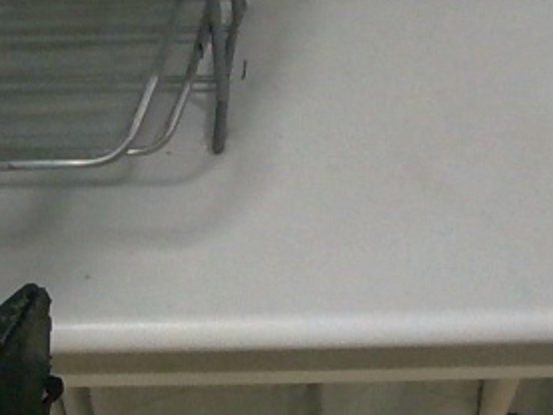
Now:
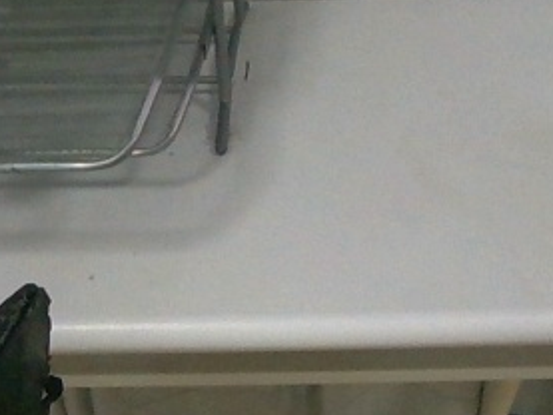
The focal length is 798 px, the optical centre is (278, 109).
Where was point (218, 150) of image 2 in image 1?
[215, 149]
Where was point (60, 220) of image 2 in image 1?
[58, 219]
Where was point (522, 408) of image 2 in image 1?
[521, 407]
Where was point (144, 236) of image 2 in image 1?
[141, 235]
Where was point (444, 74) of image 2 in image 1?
[442, 73]
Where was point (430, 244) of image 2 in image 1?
[427, 243]
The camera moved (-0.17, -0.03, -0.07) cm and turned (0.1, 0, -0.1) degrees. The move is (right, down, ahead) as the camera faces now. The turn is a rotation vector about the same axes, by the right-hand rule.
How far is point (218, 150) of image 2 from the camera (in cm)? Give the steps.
Same point in image 1: (215, 149)
Lens distortion: small
Without the rotation = (215, 149) rotated by (-0.1, 0, 0.1) degrees = (215, 150)
Disparity in x = 215 - 218 = -3 px, too small to triangulate
Depth ≈ 57.9 cm
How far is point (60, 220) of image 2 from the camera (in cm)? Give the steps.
Same point in image 1: (58, 219)
Lens distortion: small
Without the rotation = (58, 219) rotated by (-0.1, 0, 0.1) degrees = (58, 220)
Disparity in x = 58 - 60 = -2 px, too small to triangulate
Depth ≈ 52.1 cm
